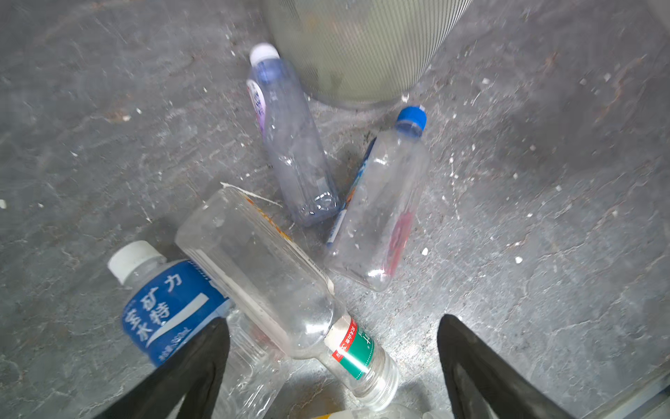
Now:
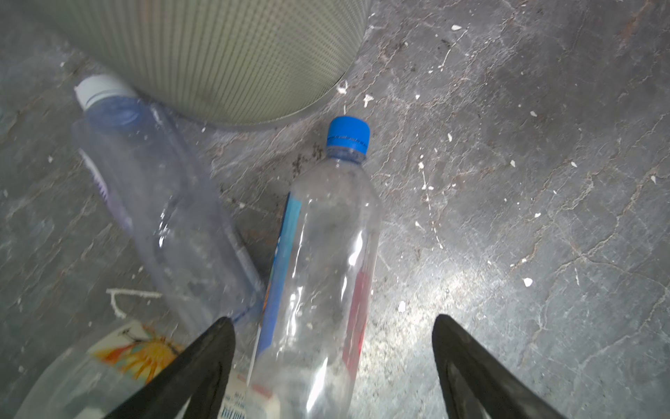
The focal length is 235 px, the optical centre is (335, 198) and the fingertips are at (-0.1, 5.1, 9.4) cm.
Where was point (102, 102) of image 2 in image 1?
[269, 60]
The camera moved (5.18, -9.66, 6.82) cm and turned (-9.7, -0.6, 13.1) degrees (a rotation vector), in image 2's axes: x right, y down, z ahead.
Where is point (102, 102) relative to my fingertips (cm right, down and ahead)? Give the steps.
Match in image 1: (269, 60)
Lens distortion: small
With the camera's turn undone = (269, 60) rotated by (9.7, 0.6, -13.1) degrees = (226, 23)
Disparity in x = 226 - 102 = 124 px
Pixels from centre = 226 - 335 = -109 px
Depth = (focal length × move right - pixels from centre × move ahead) / disparity = (235 × 5.18 - (-109) × 6.82) / 124 = (1217.3 - (-743.38)) / 124 = 1960.68 / 124 = 15.8 cm
Right of the camera ≈ -15.7 cm
Down from the camera ≈ -6.0 cm
From the fingertips = (right, down, depth) - fingertips = (-15.7, -6.0, 15.8) - (-0.1, 5.1, 9.4) = (-15.6, -11.1, 6.4) cm
Between the fingers? no
